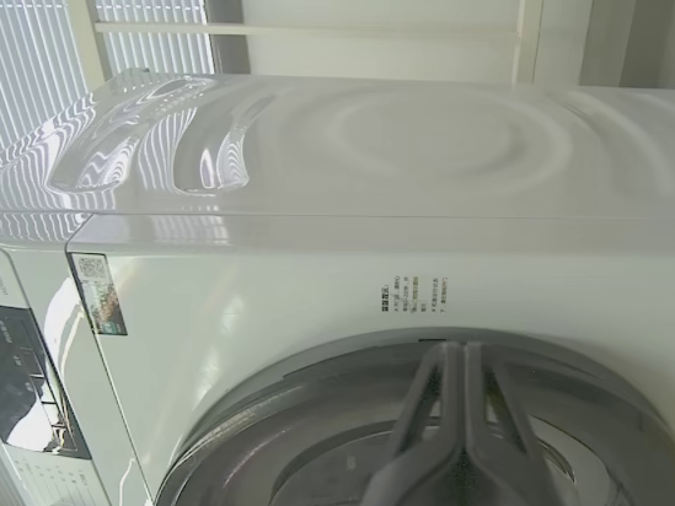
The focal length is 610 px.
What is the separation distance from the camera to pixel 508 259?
0.401 meters

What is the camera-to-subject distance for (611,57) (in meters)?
1.122

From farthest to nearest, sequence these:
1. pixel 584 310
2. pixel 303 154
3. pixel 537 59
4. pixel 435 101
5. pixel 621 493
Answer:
1. pixel 537 59
2. pixel 435 101
3. pixel 303 154
4. pixel 621 493
5. pixel 584 310

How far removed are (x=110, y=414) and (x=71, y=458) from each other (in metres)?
0.073

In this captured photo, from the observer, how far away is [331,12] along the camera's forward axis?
1307 mm

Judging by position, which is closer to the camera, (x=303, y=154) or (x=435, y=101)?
(x=303, y=154)

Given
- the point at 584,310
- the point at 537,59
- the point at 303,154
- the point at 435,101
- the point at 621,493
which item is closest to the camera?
the point at 584,310

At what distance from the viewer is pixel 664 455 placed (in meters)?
0.421

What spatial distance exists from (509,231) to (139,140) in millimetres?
357

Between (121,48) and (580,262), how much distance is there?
4.067 ft

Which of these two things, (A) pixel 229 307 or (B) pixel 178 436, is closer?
(A) pixel 229 307

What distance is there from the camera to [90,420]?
1.652 ft

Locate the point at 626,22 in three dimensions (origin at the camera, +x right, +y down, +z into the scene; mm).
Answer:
(514, -419, 1056)

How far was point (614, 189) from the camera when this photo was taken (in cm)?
48.3

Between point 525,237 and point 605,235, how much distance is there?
0.059 m

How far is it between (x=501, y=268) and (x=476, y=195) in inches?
3.59

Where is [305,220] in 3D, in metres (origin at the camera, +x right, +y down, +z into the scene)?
(-0.023, -0.023, 0.451)

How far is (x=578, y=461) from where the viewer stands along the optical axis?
0.466 meters

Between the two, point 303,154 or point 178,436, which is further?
point 303,154

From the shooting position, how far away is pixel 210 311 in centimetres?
44.1

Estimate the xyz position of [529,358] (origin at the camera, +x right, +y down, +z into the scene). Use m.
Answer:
(0.132, 0.073, 0.404)

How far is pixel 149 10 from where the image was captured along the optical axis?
4.412 ft

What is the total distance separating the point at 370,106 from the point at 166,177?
268 millimetres
